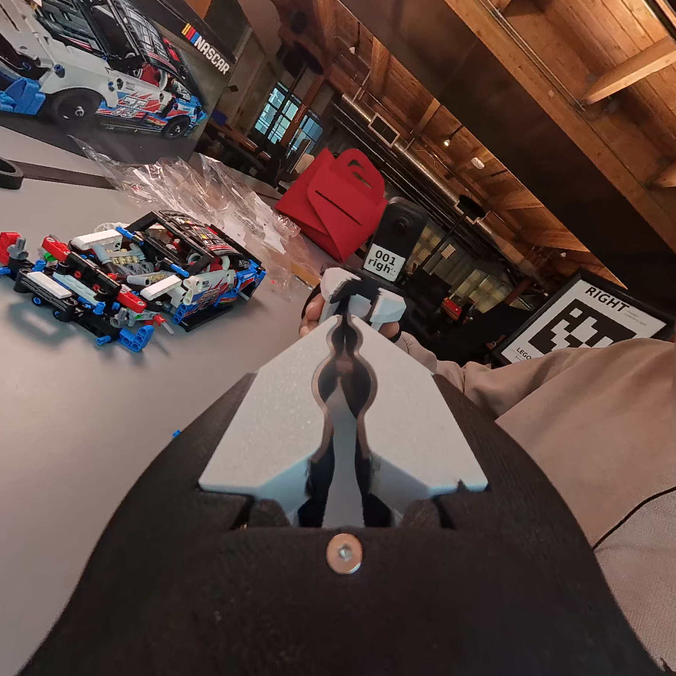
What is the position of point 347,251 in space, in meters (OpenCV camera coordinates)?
(0.035, -0.295, 1.059)

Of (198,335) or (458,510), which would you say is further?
(198,335)

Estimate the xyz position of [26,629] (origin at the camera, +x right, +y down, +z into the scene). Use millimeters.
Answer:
(-115, 108, 112)

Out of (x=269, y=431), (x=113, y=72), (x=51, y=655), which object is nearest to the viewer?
(x=51, y=655)

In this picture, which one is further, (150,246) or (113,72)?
(113,72)

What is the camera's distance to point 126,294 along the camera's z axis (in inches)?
9.96

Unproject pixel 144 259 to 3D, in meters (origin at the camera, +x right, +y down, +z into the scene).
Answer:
(-0.186, -0.074, 0.301)

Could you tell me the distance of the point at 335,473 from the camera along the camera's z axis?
11.00 inches

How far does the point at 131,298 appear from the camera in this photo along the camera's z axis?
254 millimetres

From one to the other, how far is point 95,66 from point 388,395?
23.72 inches

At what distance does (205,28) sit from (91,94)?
0.662 feet

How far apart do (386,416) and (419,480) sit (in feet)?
0.064

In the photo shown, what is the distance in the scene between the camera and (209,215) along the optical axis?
0.471 metres

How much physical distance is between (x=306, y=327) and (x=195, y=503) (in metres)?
0.217

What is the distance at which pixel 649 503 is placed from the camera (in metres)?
0.210

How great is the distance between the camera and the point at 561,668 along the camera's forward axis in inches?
1.46

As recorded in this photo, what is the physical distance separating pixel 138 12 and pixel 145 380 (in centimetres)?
51.0

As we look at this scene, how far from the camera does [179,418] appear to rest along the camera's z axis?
224 millimetres

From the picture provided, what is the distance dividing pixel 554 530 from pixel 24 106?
2.097 feet

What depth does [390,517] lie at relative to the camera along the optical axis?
0.246 m

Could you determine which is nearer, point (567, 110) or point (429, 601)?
point (429, 601)

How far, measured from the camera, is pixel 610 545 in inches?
8.12

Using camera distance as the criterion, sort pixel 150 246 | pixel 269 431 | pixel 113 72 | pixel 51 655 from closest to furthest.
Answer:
pixel 51 655 → pixel 269 431 → pixel 150 246 → pixel 113 72
